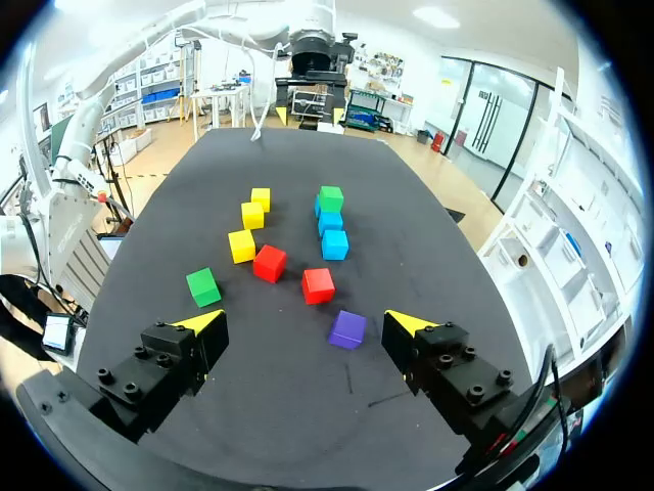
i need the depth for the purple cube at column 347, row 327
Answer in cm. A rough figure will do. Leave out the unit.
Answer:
20
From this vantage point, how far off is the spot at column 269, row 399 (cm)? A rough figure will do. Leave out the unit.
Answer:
16
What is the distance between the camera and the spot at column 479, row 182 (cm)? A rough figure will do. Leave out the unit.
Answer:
292
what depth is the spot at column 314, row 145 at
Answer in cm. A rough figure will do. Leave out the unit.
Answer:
62
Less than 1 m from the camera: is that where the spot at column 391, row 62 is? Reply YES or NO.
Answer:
NO.
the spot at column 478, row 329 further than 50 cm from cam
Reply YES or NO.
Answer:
NO.
